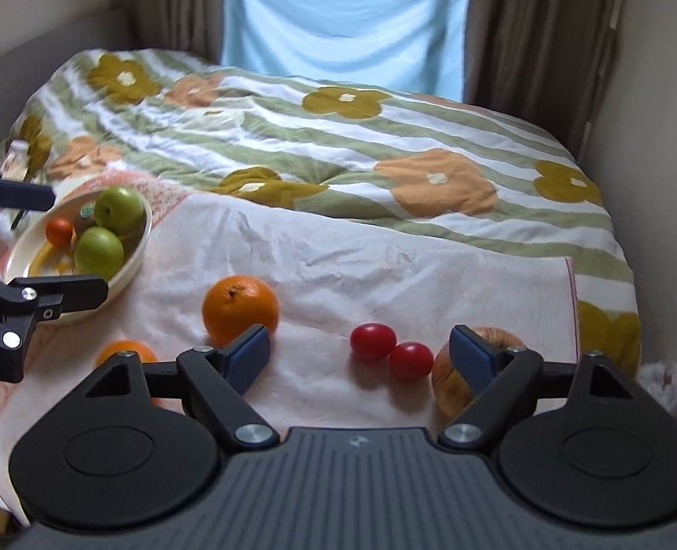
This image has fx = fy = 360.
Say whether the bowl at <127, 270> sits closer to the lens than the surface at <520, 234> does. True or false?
true
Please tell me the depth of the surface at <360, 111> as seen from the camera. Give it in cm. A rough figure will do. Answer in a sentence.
The surface at <360, 111> has a depth from the camera of 97 cm.
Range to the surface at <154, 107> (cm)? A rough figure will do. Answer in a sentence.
Along the camera's viewing axis, the surface at <154, 107> is 102 cm out.
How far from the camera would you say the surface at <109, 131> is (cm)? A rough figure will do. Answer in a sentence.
The camera is separated from the surface at <109, 131> by 91 cm.
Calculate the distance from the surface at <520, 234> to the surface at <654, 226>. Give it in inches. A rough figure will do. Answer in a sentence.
The vector from the surface at <520, 234> to the surface at <654, 226> has a length of 17 in.
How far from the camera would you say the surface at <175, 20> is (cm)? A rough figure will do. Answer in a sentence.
The surface at <175, 20> appears at a camera distance of 118 cm.
